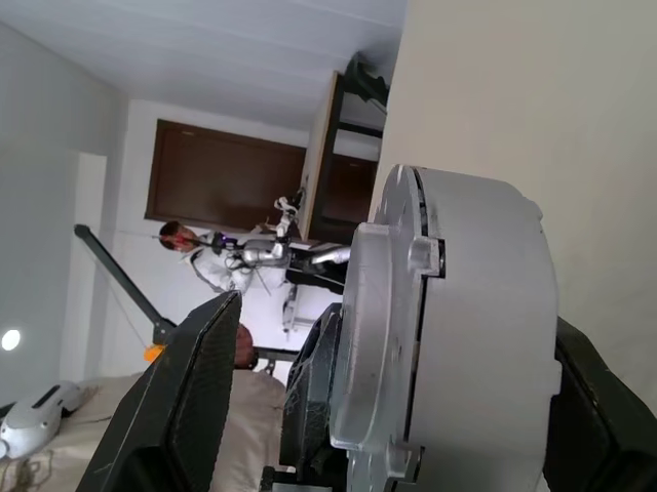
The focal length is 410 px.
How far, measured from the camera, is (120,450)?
61 mm

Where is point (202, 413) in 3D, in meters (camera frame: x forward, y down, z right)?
(0.075, 0.032, -0.023)

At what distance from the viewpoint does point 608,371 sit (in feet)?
0.236

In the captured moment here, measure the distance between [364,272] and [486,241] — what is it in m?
0.024

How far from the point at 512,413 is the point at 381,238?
41mm

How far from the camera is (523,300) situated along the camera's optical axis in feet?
0.227

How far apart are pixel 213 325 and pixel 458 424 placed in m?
0.051

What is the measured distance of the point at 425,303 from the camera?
6.8cm

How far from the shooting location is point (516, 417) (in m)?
0.066

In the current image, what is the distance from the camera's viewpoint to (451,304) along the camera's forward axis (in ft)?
0.223

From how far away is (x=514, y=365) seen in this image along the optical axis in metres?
0.067

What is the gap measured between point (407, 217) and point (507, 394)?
0.116 ft

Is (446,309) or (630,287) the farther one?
(630,287)

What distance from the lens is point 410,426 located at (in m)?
0.065

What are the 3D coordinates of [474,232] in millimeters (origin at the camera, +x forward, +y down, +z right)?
(75, -2, 28)

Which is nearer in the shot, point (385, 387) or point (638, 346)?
point (385, 387)

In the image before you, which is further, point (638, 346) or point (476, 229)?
point (638, 346)

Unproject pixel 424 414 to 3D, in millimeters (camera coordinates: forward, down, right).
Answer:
(65, 28, 16)

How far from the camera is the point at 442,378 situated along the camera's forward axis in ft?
0.216

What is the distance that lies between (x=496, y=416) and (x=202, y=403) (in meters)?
0.052
